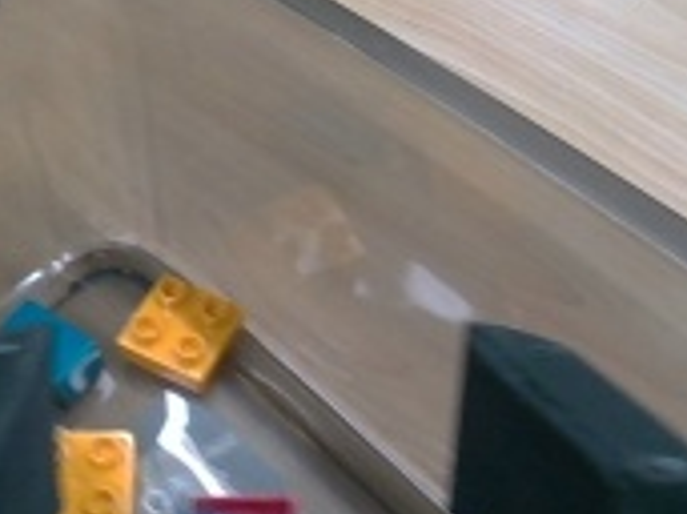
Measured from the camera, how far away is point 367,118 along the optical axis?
0.205m

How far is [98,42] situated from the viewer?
260 millimetres

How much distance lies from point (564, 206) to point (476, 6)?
25.9cm

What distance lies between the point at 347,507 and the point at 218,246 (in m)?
0.103

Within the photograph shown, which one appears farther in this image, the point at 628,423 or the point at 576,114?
the point at 576,114

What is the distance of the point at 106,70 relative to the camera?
0.883ft

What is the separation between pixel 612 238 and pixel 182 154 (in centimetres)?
15.3

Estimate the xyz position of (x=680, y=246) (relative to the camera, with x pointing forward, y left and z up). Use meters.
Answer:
(0.165, -0.057, 0.001)

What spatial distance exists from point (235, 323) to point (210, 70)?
84 mm

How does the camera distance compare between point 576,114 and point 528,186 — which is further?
point 576,114

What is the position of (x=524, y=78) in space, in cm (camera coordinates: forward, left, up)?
(38.7, -7.2, 7.3)

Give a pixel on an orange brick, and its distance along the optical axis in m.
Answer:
(182, 331), 0.279 m

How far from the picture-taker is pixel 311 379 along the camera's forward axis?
28.9 cm

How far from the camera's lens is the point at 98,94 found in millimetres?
277

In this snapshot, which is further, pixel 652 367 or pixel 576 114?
pixel 576 114

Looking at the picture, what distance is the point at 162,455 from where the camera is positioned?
26.8 centimetres

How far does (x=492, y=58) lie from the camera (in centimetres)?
39.4

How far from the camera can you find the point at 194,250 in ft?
1.039
